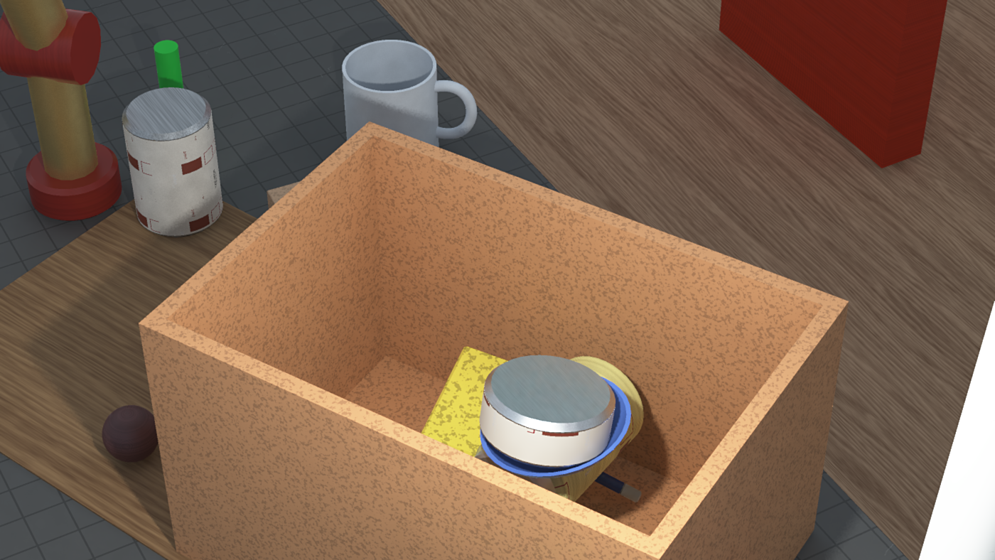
nearest pick (the point at x=151, y=128, the point at x=525, y=143): point at x=151, y=128
the point at x=615, y=317 to the mug at x=401, y=105 dist (meters): 0.4
viewer distance to the can at x=173, y=161 (meters): 1.6
real distance the can at x=173, y=161 to the ball at x=130, y=433 (meters): 0.3
real distance the point at x=525, y=143 to the point at x=679, y=362 (meters): 1.6
line length the point at x=337, y=408 to the point at x=834, y=438 (meters): 1.4
lens-to-mug at x=401, y=105 distance (meters): 1.7
